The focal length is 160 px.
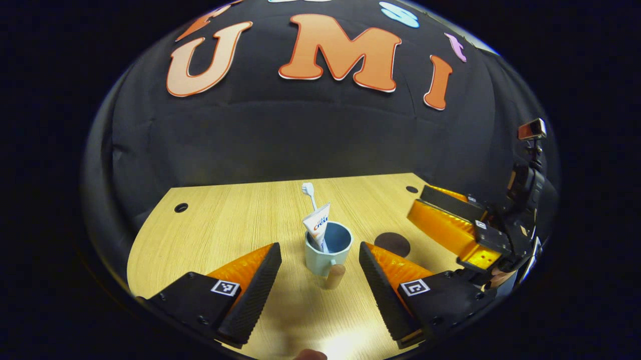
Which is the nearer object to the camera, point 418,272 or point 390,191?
point 418,272

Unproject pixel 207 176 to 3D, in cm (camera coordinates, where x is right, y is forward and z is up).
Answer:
(-42.0, 49.5, 2.9)

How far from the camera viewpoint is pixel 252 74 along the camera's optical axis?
1.072 feet

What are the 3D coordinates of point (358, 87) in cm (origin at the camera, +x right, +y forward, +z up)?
(12.3, 40.8, 33.9)

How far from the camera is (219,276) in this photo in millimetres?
75

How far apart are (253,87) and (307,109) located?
0.18 meters

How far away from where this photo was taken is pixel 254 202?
48.4 centimetres

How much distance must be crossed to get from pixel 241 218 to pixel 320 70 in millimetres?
541

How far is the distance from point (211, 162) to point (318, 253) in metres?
0.49

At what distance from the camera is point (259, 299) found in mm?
73

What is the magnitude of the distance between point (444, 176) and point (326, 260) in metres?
0.94

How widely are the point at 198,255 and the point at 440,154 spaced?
3.537 feet

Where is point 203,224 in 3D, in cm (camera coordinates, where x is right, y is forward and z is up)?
(-33.8, 36.5, -13.7)

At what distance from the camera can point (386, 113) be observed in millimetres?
481

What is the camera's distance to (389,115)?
490 millimetres

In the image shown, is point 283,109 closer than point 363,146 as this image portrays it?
Yes

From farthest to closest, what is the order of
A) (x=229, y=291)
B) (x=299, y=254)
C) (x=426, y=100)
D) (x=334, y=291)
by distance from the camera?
(x=426, y=100), (x=299, y=254), (x=334, y=291), (x=229, y=291)

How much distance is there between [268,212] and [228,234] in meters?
0.14

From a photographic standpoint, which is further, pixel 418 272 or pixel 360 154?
pixel 360 154

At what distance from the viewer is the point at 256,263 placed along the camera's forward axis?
4.08 inches

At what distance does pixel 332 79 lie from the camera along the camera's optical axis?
382mm

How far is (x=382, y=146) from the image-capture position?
0.57 metres

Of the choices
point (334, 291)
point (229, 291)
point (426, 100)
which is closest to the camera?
point (229, 291)
